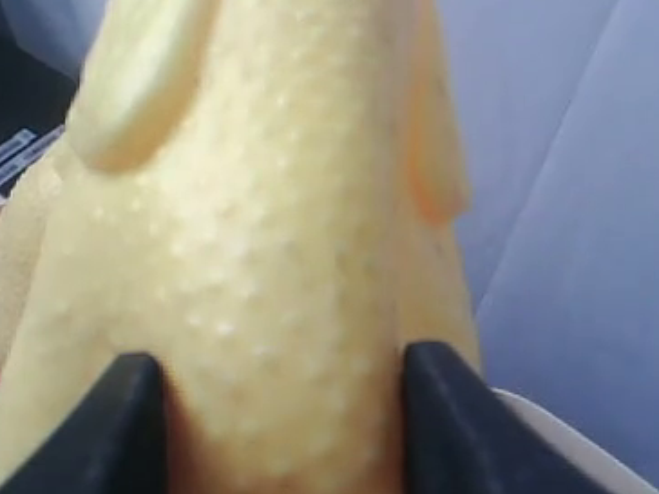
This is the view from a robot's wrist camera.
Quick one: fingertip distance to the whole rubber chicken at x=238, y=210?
About 3.1 cm from the whole rubber chicken at x=238, y=210.
